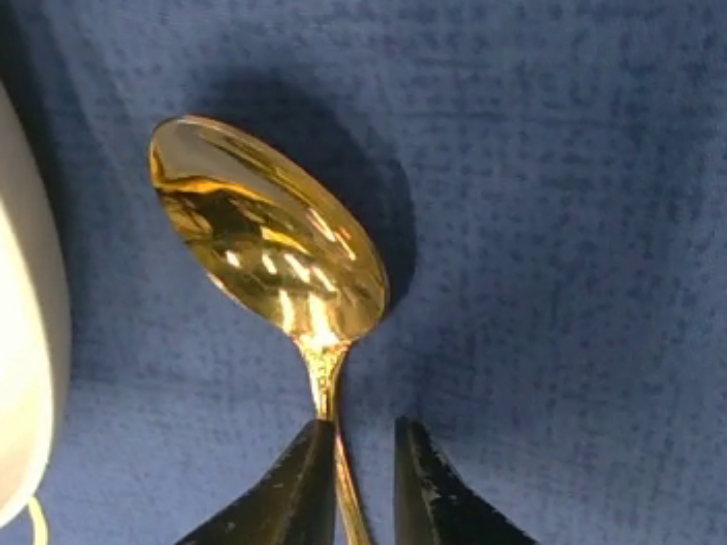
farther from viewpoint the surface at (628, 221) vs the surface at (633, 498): the surface at (633, 498)
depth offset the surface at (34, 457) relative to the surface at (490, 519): 5.6 cm
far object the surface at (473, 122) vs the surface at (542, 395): the surface at (542, 395)
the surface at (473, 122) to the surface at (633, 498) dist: 7.2 cm
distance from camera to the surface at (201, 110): 12.2 cm
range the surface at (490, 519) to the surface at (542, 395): 4.0 cm
